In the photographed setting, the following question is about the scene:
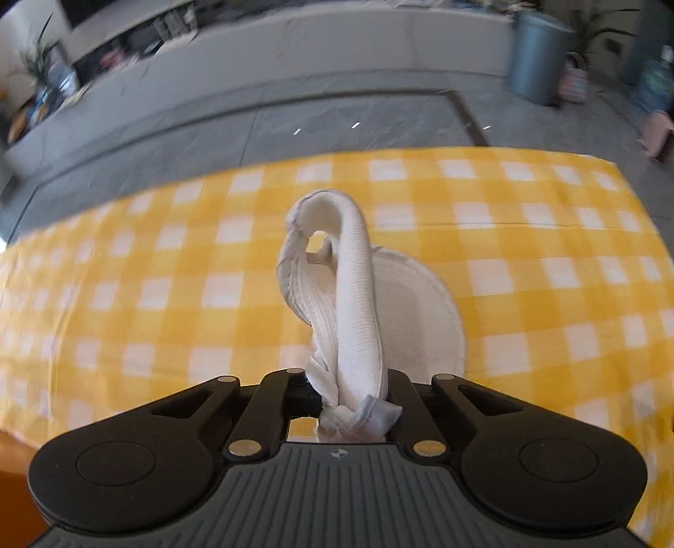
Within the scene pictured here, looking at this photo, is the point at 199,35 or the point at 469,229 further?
the point at 199,35

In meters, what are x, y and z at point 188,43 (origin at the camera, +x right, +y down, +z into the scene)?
(-0.646, -1.035, 0.953)

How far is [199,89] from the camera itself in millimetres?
1168

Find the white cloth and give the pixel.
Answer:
[350,304]

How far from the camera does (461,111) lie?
958 millimetres

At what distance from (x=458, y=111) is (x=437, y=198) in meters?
0.849

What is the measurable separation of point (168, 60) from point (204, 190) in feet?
3.846

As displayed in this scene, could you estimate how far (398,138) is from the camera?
891mm

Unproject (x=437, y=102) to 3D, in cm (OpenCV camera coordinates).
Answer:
(37.1, -66.5, 99.1)

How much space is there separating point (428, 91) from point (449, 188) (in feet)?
3.102

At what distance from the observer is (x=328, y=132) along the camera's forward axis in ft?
3.068

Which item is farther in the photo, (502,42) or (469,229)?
(502,42)

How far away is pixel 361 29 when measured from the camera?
0.984 meters

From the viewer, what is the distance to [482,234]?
13.09 inches

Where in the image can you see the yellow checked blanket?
(169,274)

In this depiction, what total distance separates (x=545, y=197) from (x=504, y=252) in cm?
12.6

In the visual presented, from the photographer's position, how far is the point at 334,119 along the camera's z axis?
0.972 metres

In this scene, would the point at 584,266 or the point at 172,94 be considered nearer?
the point at 584,266

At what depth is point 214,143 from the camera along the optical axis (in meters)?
0.991
